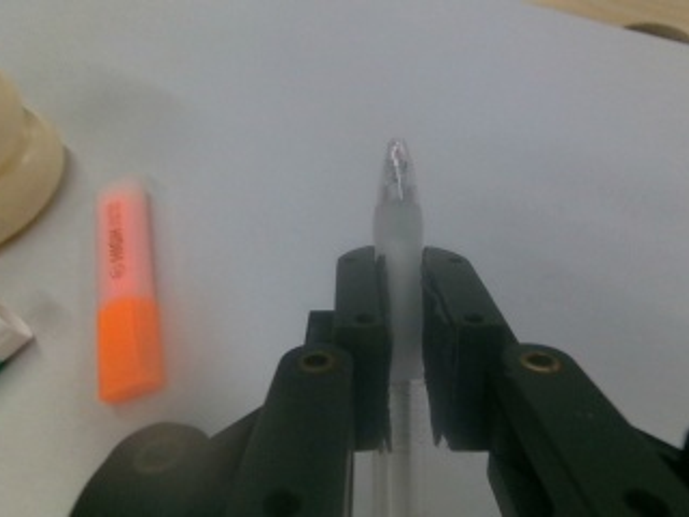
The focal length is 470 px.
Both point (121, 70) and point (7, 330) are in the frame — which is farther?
point (121, 70)

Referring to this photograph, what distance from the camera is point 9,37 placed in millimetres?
378

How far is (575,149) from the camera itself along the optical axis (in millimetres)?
218

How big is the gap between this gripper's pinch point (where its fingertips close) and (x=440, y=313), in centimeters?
3.0

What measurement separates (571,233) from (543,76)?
102 mm

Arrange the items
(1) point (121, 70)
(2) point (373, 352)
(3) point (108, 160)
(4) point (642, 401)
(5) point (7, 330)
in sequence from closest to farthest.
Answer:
(2) point (373, 352) → (4) point (642, 401) → (5) point (7, 330) → (3) point (108, 160) → (1) point (121, 70)

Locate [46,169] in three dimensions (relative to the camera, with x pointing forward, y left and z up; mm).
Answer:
(256, 161, 48)

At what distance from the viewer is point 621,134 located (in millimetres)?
218

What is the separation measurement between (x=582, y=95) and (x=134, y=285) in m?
0.24

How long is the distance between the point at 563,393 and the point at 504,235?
14.8 cm

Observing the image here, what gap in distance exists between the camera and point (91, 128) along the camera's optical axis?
0.30 metres

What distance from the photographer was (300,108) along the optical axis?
0.882 ft

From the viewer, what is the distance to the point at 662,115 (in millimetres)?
219

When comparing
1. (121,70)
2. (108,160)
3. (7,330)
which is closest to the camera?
(7,330)

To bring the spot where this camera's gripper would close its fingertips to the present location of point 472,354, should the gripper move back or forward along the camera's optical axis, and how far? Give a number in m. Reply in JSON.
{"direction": "back", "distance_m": 0.037}

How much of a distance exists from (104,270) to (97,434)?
2.82 inches

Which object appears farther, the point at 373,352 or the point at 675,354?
the point at 675,354

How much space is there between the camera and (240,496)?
48 mm

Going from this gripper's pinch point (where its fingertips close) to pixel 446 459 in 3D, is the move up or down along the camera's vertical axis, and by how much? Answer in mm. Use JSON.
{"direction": "down", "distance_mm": 63}

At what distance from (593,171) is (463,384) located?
17.5 cm

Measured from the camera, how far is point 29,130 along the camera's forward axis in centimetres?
25.1

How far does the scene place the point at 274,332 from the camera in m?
0.20

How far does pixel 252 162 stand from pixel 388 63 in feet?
0.33

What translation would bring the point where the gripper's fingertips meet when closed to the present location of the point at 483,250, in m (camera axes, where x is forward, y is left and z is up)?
(0.088, -0.048, 0.010)

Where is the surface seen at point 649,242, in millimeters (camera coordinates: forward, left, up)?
(187, -125, 7)

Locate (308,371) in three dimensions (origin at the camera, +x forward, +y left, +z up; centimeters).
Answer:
(6.8, 0.5, -1.6)
